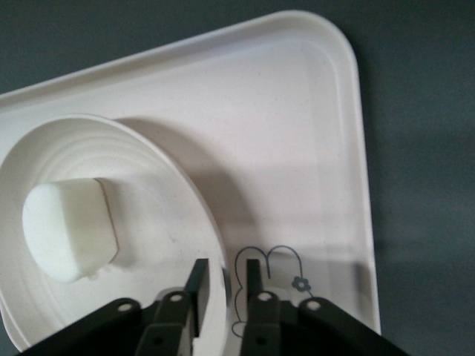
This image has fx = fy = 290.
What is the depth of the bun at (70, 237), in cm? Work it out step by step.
Real span: about 5.8 cm
Endpoints: (55, 182), (82, 277)
Apparent span = sqrt((82 - 55)^2 + (277 - 182)^2) = 99 px
Depth = focal length * real span / apparent span = 290 * 5.8 / 99 = 17.0 cm
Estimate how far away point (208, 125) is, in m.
0.165
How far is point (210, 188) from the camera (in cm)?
17.1
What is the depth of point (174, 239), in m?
0.180
